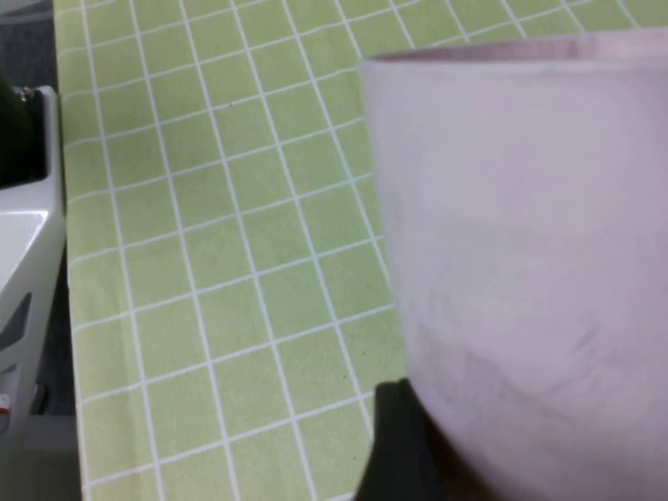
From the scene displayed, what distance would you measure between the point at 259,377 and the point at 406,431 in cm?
29.6

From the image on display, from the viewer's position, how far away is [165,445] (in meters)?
0.370

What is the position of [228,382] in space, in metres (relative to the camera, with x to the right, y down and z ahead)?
(-0.060, 0.075, 0.385)

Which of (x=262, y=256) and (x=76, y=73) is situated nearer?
(x=262, y=256)

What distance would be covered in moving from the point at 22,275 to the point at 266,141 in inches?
7.98

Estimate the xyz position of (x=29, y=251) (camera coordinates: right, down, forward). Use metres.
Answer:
(-0.213, -0.006, 0.456)

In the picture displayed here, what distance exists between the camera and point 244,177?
461mm

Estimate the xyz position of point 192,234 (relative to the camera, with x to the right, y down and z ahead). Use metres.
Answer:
(-0.094, -0.017, 0.441)

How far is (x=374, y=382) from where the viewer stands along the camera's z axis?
14.80 inches

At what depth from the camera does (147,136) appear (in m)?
0.490

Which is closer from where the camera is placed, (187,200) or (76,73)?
(187,200)

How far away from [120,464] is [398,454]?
0.318m

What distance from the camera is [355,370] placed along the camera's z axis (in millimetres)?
381

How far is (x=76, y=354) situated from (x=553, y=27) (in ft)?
1.401

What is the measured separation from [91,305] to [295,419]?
0.160 m

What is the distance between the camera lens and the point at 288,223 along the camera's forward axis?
438mm

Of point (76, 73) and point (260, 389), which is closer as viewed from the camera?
point (260, 389)

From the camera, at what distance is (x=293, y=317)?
1.319 ft

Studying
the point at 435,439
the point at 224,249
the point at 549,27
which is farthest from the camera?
the point at 549,27

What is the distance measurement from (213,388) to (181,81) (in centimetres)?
26.5

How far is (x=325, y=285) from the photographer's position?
41.1 centimetres

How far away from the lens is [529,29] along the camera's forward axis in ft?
1.647

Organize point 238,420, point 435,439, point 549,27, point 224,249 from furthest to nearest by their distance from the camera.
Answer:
point 549,27, point 224,249, point 238,420, point 435,439
